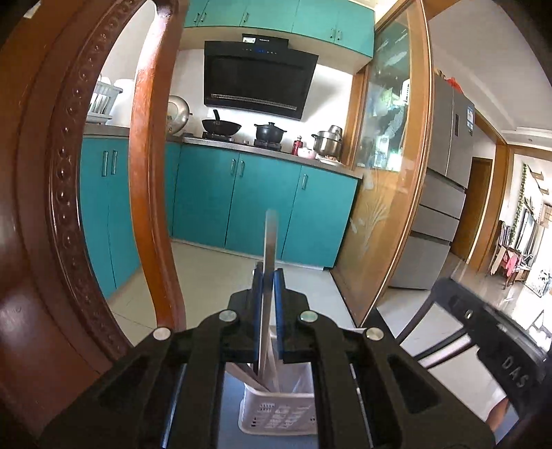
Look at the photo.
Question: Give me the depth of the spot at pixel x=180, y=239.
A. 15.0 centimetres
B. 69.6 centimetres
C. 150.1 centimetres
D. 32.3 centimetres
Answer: C

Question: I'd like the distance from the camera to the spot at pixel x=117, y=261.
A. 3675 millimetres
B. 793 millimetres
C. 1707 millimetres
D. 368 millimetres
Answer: B

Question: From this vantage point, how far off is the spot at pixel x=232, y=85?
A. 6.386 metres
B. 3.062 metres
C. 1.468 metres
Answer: C

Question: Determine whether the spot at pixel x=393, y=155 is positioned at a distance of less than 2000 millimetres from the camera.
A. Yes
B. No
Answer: A

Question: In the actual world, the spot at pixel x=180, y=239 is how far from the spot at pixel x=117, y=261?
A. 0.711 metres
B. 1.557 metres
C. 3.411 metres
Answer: A

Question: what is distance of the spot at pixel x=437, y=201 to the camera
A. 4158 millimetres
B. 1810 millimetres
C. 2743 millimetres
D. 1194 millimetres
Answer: D

